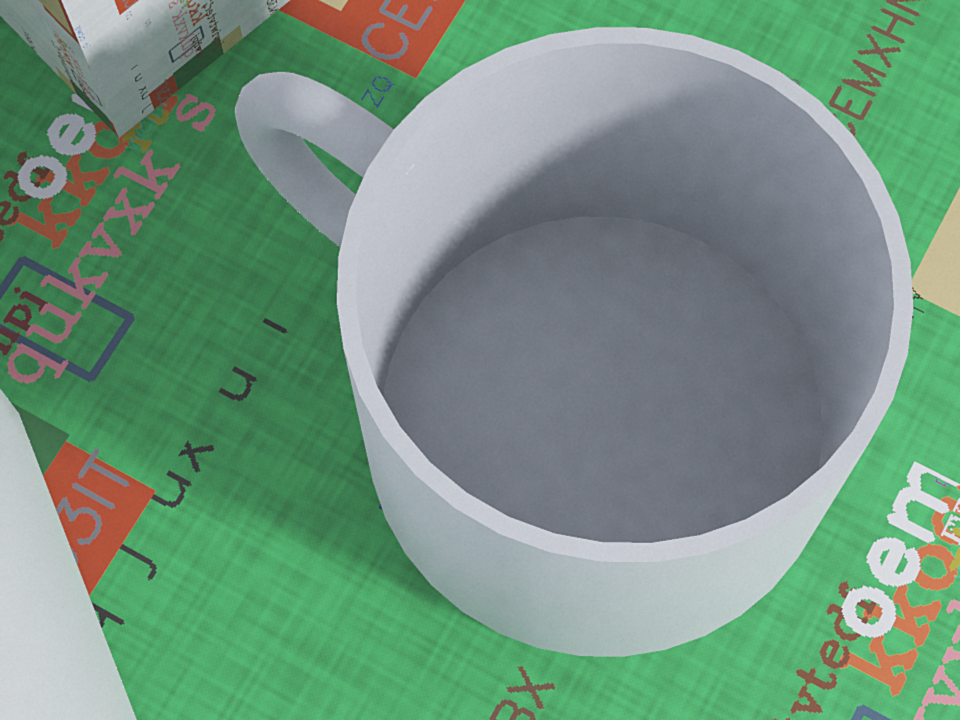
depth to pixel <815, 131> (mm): 320
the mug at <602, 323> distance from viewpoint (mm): 382
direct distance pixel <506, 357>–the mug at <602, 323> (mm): 20
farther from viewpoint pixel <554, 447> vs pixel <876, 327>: pixel <554, 447>
